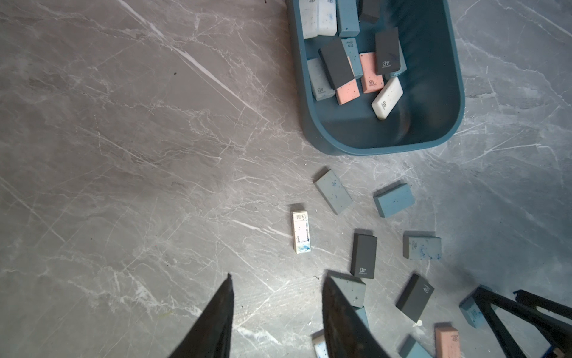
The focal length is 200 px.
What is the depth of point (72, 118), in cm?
20.8
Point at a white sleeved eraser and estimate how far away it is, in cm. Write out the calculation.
Pixel: (301, 232)
Endpoints: (299, 211), (303, 252)
Span in the image = sqrt((303 - 299)^2 + (252 - 211)^2) = 41 px
Physical span: about 4.3 cm
Depth = focal length * physical span / span in the image = 200 * 4.3 / 41 = 21.0 cm
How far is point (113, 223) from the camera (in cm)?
20.6
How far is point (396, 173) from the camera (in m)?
0.256
